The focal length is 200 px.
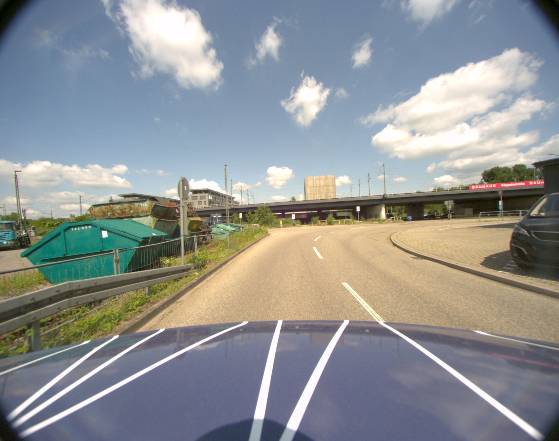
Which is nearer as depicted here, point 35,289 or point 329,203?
point 35,289

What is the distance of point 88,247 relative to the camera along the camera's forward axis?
6.03 meters

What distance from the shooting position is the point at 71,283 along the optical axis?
6008 mm

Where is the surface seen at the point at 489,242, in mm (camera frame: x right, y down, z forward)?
(9341, 866, 8789)

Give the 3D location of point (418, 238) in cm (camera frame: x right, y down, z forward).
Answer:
(819, 95, 1165)

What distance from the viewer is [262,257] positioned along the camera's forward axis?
8.83 meters

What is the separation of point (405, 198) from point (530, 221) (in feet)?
177

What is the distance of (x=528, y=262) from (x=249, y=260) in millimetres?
7958

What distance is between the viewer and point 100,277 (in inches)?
240

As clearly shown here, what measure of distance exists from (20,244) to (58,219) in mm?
76972

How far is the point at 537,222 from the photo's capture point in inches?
183

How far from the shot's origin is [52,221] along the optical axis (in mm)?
64422

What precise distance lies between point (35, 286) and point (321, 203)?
178 ft

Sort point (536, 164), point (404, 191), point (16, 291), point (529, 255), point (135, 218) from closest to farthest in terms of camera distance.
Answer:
point (529, 255), point (16, 291), point (135, 218), point (536, 164), point (404, 191)

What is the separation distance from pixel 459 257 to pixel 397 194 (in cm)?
4983

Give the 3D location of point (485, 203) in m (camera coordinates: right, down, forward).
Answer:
(63.51, -6.07, 60.89)

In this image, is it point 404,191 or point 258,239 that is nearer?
point 258,239

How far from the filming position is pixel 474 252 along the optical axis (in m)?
7.29

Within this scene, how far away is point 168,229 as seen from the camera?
30.4 ft

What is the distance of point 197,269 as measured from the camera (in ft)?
18.6

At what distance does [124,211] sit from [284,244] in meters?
8.31

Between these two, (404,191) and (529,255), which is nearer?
(529,255)

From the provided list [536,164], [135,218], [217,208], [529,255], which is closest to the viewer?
[529,255]
